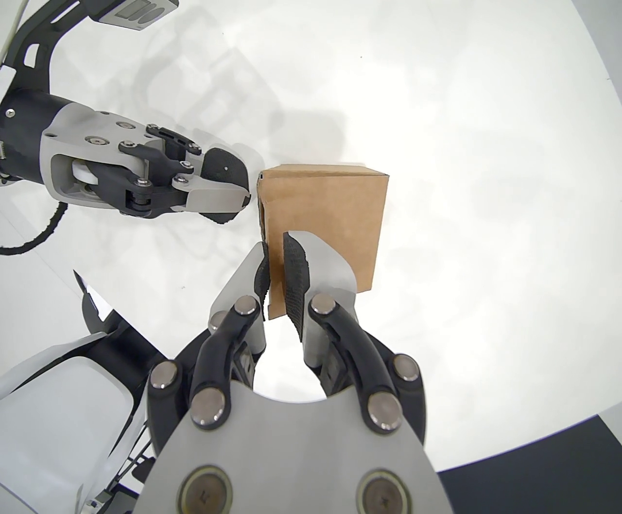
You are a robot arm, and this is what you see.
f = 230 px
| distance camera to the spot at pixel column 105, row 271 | 31.8cm. |
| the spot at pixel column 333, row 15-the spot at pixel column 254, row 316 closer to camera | The spot at pixel column 254, row 316. |
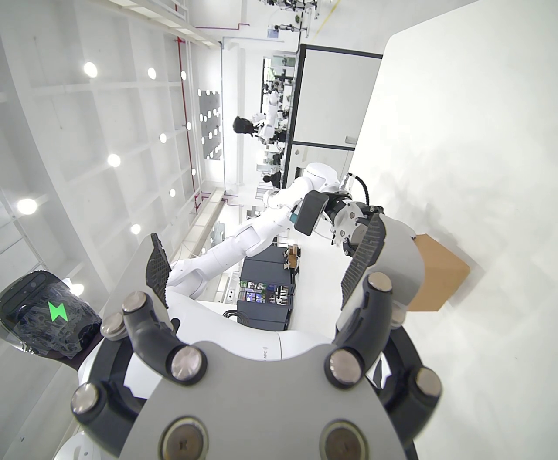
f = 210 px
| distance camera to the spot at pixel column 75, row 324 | 45.9cm. |
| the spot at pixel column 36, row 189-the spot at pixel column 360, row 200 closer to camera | The spot at pixel column 360, row 200. |
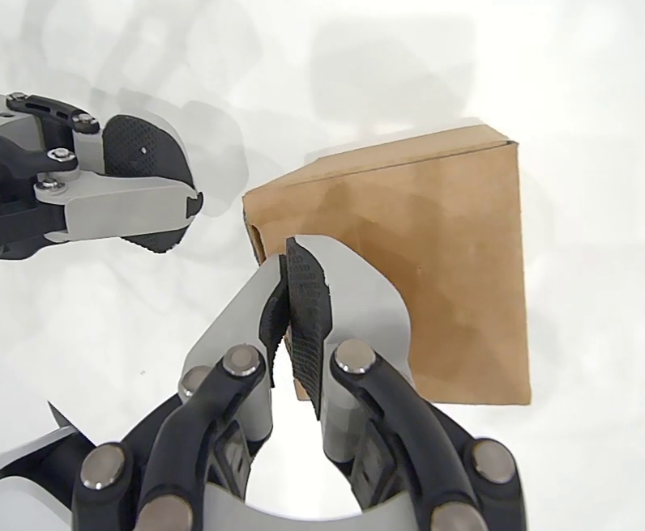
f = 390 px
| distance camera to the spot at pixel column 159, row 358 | 29.1cm. |
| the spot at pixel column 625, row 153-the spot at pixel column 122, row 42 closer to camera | The spot at pixel column 625, row 153. |
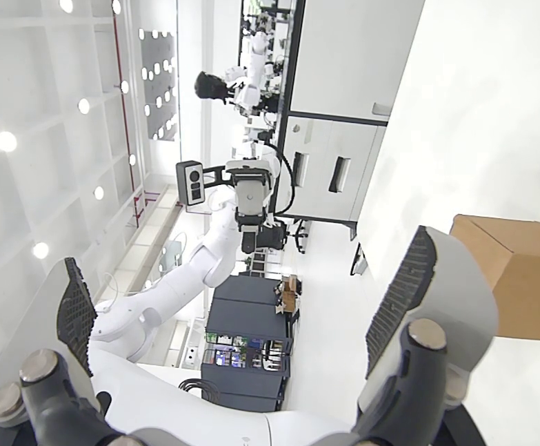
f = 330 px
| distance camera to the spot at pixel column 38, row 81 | 387.6cm. |
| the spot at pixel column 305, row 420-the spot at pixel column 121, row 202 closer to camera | The spot at pixel column 305, row 420. |
